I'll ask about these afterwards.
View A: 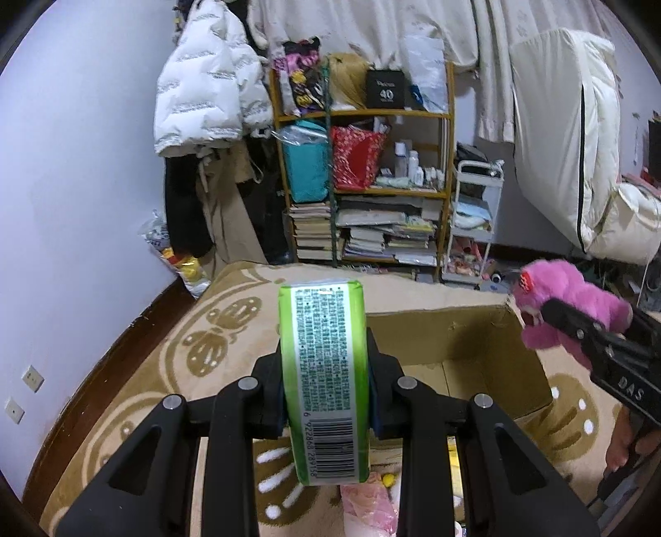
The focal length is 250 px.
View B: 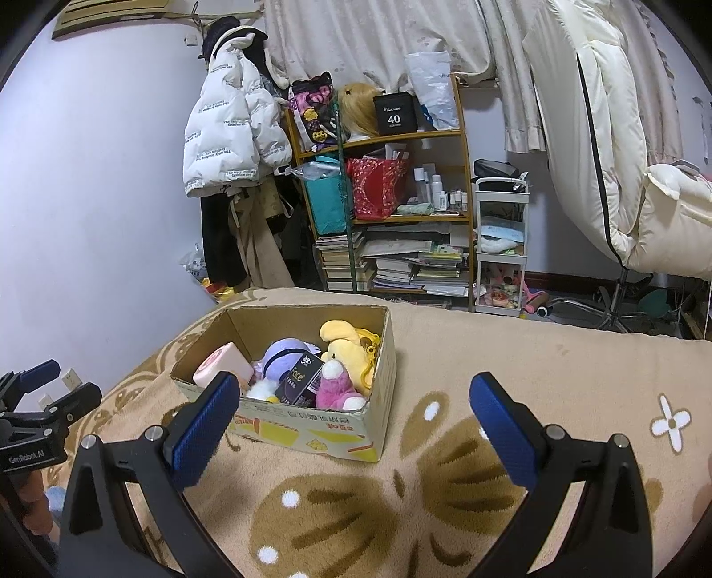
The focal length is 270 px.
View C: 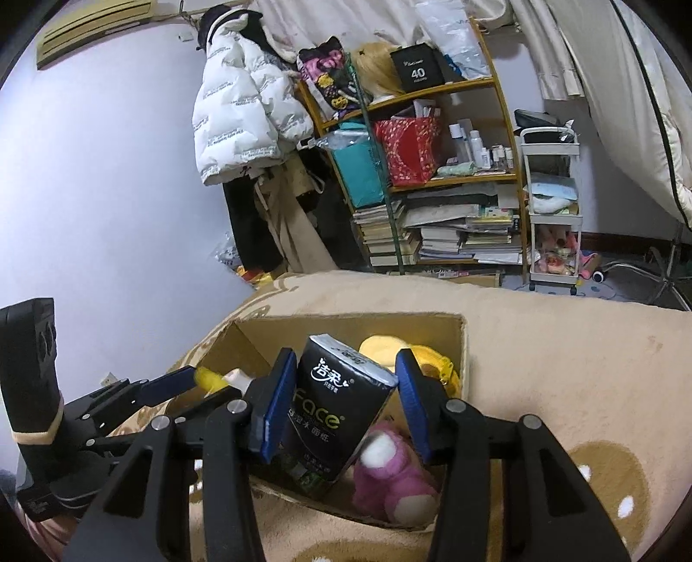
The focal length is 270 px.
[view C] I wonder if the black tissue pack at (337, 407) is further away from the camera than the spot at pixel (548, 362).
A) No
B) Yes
A) No
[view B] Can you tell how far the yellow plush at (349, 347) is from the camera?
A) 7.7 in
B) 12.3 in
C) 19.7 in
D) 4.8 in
B) 12.3 in
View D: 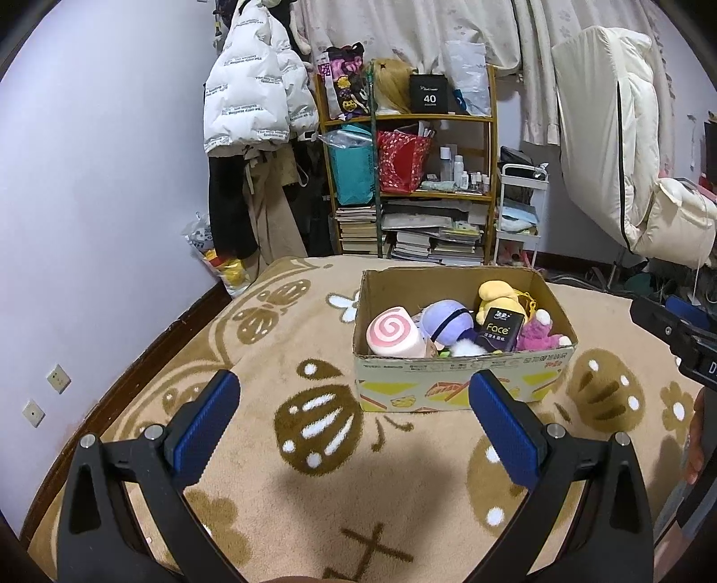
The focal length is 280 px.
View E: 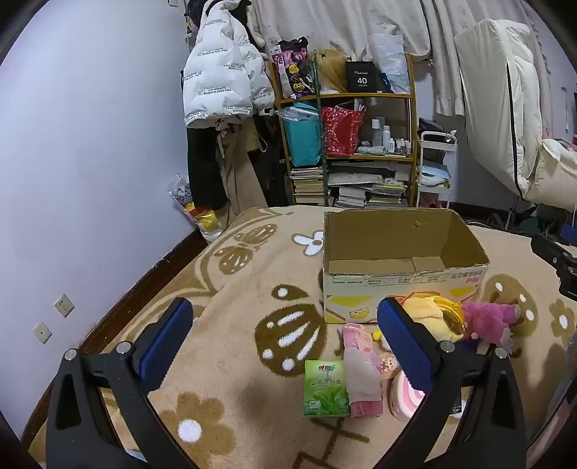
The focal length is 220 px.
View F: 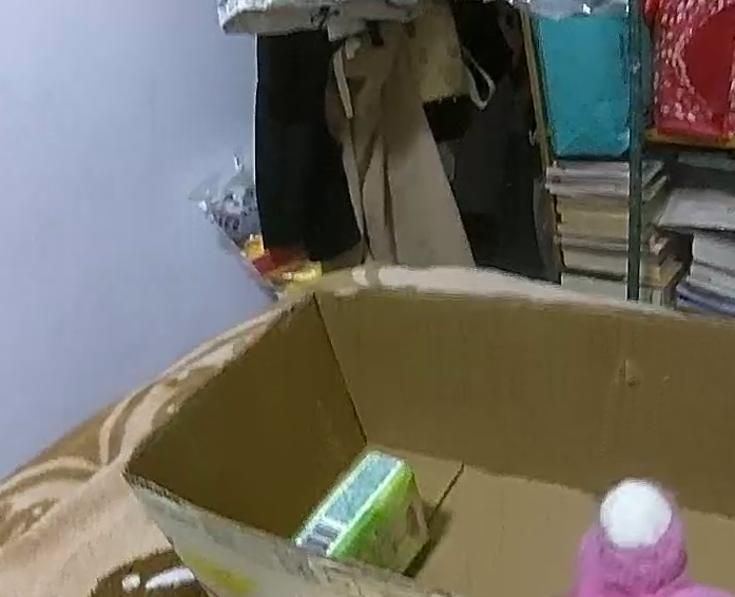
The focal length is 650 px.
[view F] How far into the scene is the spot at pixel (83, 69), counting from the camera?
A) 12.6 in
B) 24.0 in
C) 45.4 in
C) 45.4 in
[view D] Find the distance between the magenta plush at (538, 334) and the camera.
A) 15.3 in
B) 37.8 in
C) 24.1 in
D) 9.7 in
D) 9.7 in
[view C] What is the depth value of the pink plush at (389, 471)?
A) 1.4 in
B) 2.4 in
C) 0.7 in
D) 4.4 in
D) 4.4 in
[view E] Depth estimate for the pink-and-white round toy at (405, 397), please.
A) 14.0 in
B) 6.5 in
B) 6.5 in
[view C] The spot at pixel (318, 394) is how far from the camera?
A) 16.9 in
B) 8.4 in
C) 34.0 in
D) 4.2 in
D) 4.2 in
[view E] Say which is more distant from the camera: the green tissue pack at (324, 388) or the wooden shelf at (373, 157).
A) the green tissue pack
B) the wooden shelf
B) the wooden shelf
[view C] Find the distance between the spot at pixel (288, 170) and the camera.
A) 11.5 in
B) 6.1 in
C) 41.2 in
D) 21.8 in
C) 41.2 in
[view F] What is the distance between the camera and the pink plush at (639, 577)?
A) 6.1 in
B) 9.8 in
A) 6.1 in
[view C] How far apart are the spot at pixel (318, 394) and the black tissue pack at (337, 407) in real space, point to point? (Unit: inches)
0.4 in
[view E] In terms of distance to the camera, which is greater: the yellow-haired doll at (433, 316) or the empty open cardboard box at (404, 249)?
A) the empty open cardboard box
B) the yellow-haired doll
A) the empty open cardboard box
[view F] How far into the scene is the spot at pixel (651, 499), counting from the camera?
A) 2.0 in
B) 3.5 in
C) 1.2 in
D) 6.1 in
D) 6.1 in
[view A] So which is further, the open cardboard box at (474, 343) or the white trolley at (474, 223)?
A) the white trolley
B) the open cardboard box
A) the white trolley
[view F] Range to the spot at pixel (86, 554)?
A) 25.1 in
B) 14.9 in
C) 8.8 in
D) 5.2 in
B) 14.9 in
